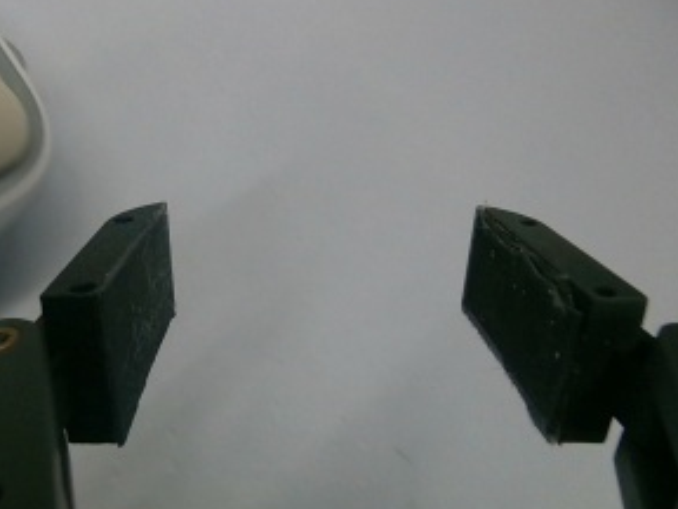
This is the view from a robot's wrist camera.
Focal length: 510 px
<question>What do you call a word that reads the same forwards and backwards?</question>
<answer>A palindrome</answer>
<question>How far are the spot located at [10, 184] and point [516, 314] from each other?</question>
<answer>Roughly 127 millimetres</answer>
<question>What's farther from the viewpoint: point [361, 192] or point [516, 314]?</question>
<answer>Point [361, 192]</answer>
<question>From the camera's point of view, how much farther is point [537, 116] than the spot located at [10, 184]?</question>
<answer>Roughly 122 millimetres</answer>
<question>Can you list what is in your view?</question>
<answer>Two dark gripper fingers, a pale surface, and part of a pale rounded object with a cream-coloured part inside</answer>
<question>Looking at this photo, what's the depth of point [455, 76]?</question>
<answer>Roughly 244 millimetres</answer>
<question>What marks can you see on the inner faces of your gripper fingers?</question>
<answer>Pale scratches and specks</answer>
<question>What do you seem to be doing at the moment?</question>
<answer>My gripper is open and empty over a plain pale surface, so the task isn't clear.</answer>
